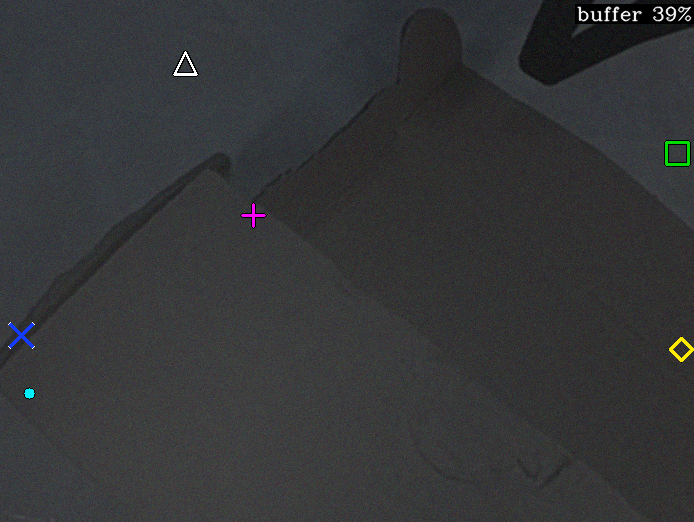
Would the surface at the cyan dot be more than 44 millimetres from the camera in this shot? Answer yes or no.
yes
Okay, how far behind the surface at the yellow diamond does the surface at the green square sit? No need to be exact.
40 millimetres
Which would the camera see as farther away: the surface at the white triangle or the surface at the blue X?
the surface at the white triangle
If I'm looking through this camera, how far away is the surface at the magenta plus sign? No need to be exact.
107 millimetres
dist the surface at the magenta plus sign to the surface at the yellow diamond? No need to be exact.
185 millimetres
